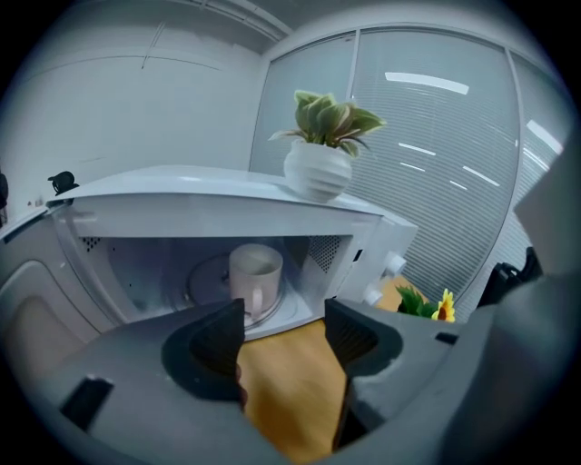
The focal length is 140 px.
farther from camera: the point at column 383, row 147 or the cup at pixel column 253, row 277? The point at column 383, row 147.
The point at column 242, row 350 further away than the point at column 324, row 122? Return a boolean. True
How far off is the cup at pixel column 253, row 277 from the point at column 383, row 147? Just about 0.936 m.
